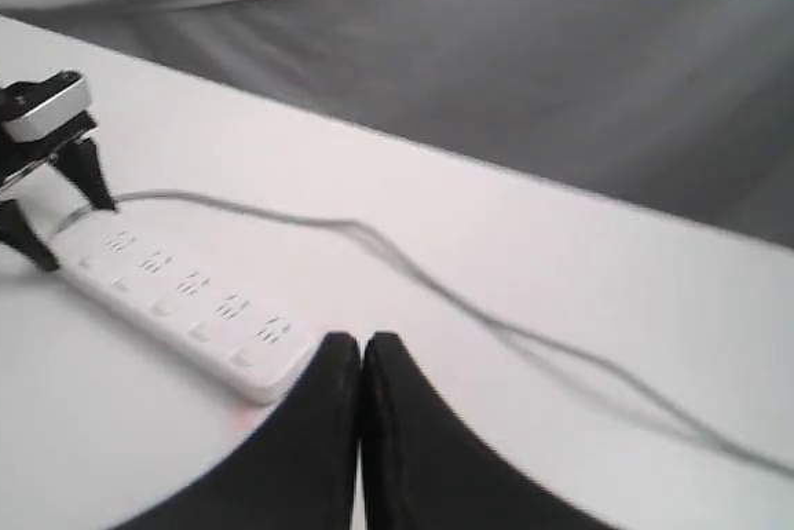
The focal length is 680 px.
- the power strip @ (x=245, y=340) offset from the fingertips along pointing direction: 35.7 cm
- the power strip @ (x=245, y=340) left-right relation to gripper: left
